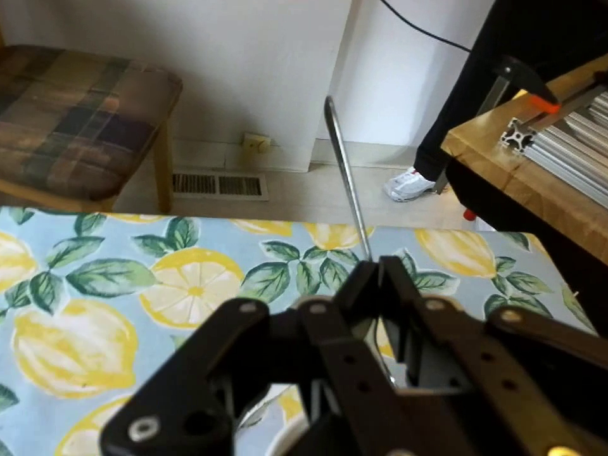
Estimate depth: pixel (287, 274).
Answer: about 37.4 cm
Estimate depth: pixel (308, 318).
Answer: about 11.9 cm
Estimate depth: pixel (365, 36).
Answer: about 134.0 cm
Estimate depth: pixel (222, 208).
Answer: about 144.4 cm
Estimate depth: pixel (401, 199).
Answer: about 163.2 cm
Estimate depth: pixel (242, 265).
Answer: about 37.1 cm
